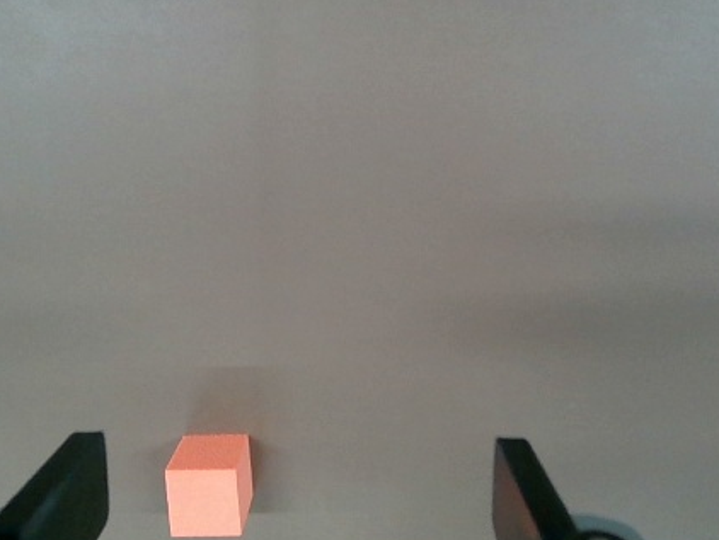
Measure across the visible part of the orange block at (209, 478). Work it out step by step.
Physical size ≈ 8.2 cm
Opposite edges: (209, 435), (209, 535)
Apparent size = 535 - 435 = 100 px
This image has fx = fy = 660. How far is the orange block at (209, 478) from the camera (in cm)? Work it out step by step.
Depth = focal length × physical size / apparent size = 660 × 8.2 / 100 = 54.1 cm
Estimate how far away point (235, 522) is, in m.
0.553
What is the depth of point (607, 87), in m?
0.539
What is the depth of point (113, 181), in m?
0.558
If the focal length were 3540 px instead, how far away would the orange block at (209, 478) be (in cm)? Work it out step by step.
Depth = focal length × physical size / apparent size = 3540 × 8.2 / 100 = 290.3 cm
